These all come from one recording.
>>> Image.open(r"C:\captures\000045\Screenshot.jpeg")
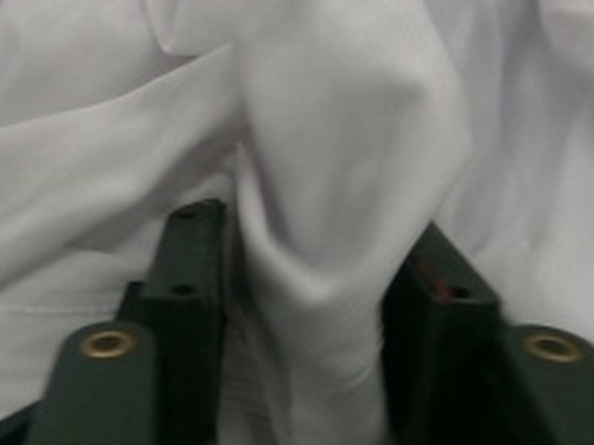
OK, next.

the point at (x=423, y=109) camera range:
8 cm
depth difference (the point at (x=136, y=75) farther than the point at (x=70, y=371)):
6 cm
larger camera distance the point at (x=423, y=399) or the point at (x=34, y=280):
the point at (x=34, y=280)
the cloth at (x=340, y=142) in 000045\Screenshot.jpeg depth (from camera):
8 cm
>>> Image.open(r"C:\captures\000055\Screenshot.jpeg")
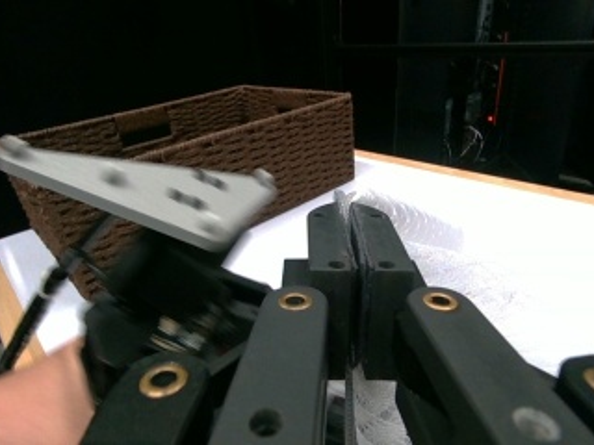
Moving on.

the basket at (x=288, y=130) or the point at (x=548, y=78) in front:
the basket at (x=288, y=130)
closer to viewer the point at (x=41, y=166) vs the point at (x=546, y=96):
the point at (x=41, y=166)
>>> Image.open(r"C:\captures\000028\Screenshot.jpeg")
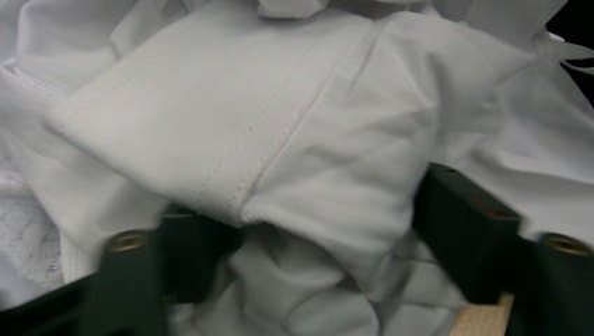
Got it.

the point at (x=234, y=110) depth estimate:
8 cm
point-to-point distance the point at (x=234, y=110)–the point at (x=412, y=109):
5 cm
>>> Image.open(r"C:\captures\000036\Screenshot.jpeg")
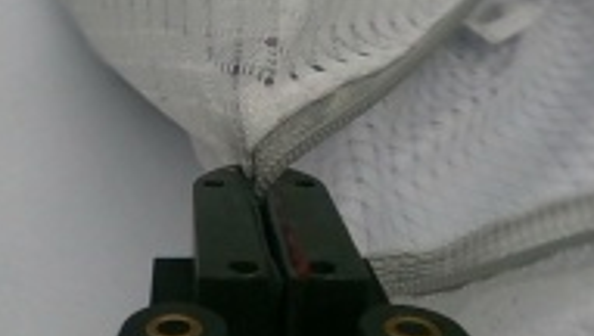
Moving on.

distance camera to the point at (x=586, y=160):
19 cm
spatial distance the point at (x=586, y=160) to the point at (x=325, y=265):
13 cm
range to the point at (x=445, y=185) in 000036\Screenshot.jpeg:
18 cm
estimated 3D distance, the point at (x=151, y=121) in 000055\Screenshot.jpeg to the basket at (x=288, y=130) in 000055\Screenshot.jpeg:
26 cm
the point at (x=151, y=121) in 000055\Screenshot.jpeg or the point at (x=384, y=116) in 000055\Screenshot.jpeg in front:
the point at (x=151, y=121) in 000055\Screenshot.jpeg
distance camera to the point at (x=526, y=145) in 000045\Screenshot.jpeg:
14 cm
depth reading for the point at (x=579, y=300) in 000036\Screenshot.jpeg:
16 cm
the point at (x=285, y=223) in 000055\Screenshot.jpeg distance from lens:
48 cm
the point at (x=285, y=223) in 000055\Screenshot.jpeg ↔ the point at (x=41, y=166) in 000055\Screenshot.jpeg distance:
37 cm
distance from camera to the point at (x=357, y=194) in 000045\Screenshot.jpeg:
8 cm
